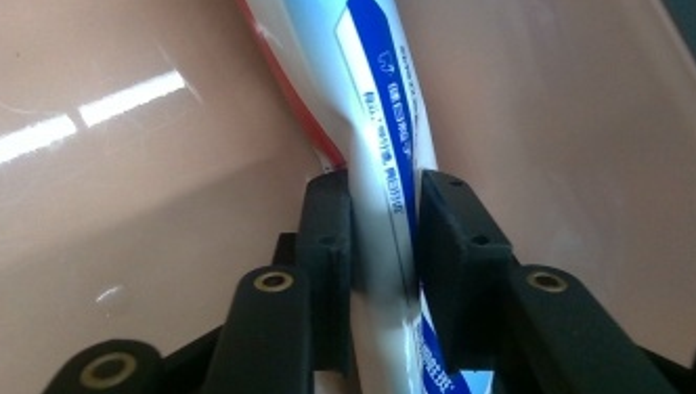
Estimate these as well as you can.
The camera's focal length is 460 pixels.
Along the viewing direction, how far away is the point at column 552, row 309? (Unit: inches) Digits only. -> 2.5
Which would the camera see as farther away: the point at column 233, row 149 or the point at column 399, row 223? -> point at column 233, row 149
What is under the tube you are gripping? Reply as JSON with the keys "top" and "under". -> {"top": "tube", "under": "shiny pinkish-tan surface"}
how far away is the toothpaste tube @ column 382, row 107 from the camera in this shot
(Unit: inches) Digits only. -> 3.6
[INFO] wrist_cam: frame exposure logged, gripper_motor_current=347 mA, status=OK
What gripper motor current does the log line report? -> 347 mA
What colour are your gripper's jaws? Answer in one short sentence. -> My gripper's jaws are black.
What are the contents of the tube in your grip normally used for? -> Brushing teeth
